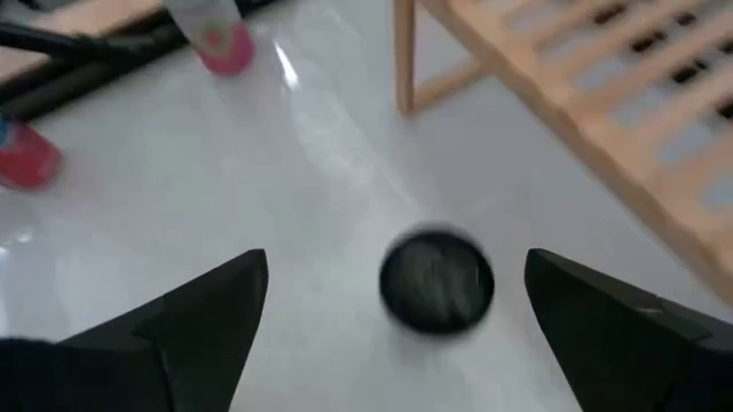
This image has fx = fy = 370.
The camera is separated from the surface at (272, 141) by 15.8 in.
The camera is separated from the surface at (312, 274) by 13.3 in.
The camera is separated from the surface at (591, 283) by 3.2 in.
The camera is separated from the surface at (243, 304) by 3.4 in.
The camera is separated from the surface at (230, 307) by 3.2 in.
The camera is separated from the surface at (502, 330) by 12.0 in.
